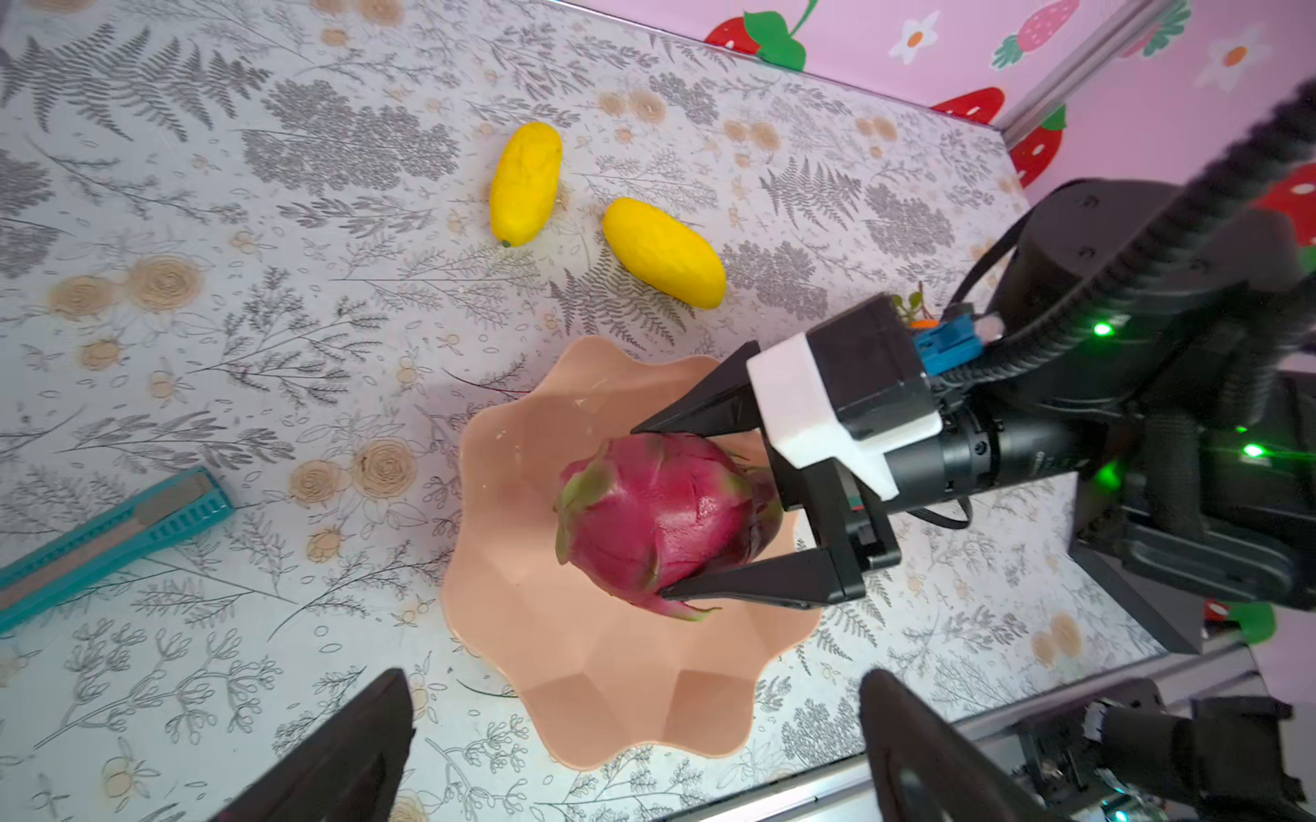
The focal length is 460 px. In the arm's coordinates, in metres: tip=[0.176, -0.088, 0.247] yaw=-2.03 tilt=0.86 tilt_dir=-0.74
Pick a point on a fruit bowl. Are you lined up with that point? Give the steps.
Fruit bowl: at (606, 698)
Going straight down, the gripper lands at: (532, 636)
Gap right in the picture ≈ 0.048 m
Gap up in the picture ≈ -0.034 m
Picture right, in the arm's axes = (cos(yaw), sin(yaw)) = (cos(-2.03), sin(-2.03)) = (-0.443, -0.896)
Picture up, in the arm's axes = (-sin(yaw), cos(yaw)) = (0.896, -0.443)
Move = gap right · picture right + gap up · picture up = 0.048 · (-0.443, -0.896) + (-0.034) · (0.896, -0.443) = (-0.052, -0.028) m
Goal = tip + move = (0.176, -0.088) + (-0.052, -0.028) = (0.124, -0.116) m
Distance to move = √((-0.052)² + (-0.028)²) = 0.059 m
Lined up (within 0.02 m)? 0.059 ≥ 0.02, so no
